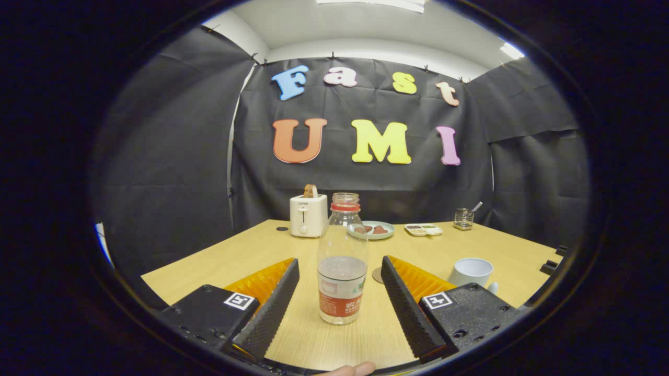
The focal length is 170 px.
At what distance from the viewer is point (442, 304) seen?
5.6 cm

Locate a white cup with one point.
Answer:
(472, 272)

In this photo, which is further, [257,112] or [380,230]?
[257,112]

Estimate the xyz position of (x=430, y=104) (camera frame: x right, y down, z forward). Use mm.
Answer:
(638, -724, 917)

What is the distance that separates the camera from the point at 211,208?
2.346 feet

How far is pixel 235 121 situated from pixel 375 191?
98.8 centimetres

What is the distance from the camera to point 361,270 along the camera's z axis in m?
0.165

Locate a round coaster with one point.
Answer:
(378,274)

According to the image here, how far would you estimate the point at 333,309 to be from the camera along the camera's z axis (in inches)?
6.66

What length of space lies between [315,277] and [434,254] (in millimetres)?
334

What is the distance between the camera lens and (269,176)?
89.1cm

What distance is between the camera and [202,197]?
0.662 metres

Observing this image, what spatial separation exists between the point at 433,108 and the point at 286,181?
1118mm

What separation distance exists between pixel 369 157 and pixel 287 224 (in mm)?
583

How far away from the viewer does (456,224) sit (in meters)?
0.667

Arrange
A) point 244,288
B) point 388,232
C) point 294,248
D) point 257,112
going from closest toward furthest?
point 244,288
point 294,248
point 388,232
point 257,112

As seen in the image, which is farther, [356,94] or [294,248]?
[356,94]

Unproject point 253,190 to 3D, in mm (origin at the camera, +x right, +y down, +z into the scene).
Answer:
(-495, -25, 906)

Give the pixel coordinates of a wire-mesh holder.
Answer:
[463,219]

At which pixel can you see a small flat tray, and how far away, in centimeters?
(424, 229), 63.1 centimeters

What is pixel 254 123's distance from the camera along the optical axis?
859mm

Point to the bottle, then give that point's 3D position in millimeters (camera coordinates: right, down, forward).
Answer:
[341, 261], at (2, 79, 162)

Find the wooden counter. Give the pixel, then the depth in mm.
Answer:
[251,251], 427 mm
